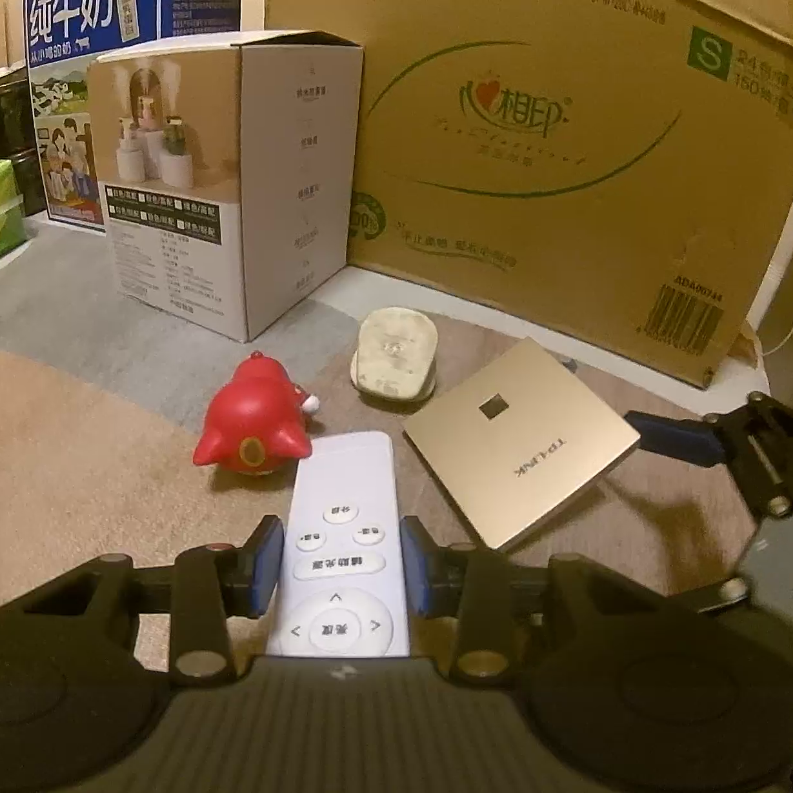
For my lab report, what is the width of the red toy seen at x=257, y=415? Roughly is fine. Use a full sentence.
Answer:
The true width of the red toy seen at x=257, y=415 is 4cm.
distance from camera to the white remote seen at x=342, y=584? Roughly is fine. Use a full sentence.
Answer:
In this image, the depth of the white remote seen at x=342, y=584 is roughly 12cm.
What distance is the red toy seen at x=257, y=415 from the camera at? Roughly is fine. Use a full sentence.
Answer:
From the viewpoint of this photo, the red toy seen at x=257, y=415 is 20cm away.
